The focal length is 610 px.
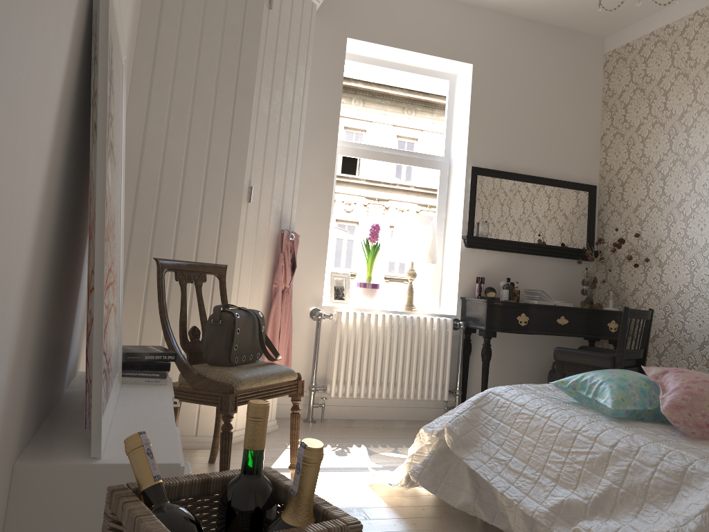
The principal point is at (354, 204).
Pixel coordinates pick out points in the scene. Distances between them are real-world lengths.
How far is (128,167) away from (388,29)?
2.08 meters

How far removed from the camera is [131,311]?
2928 millimetres

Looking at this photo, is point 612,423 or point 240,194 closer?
point 612,423

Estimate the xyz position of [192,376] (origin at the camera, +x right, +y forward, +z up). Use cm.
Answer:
(-62, 234, -66)

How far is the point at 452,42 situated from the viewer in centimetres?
435

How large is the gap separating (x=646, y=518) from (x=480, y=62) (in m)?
3.40

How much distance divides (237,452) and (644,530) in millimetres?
1973

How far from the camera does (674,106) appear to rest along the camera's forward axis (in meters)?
4.02

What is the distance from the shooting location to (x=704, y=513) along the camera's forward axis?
1.35 metres

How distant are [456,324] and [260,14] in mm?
2295

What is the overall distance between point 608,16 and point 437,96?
1340 mm

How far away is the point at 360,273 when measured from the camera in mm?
4245

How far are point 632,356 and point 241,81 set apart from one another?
2622mm

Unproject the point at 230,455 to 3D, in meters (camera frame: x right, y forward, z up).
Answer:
(-0.45, 2.22, -0.91)

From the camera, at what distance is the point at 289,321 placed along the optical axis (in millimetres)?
3493

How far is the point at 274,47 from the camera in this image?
3363mm

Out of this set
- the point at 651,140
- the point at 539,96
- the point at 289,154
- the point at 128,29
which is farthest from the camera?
the point at 539,96

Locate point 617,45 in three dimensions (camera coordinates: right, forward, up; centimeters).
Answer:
(199, 462, 120)

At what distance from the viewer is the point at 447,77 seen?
4.62 meters

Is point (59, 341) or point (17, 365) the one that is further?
point (59, 341)

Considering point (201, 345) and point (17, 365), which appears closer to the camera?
point (17, 365)

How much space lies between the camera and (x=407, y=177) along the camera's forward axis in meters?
4.42

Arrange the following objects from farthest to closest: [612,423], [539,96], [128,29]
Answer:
[539,96] → [128,29] → [612,423]
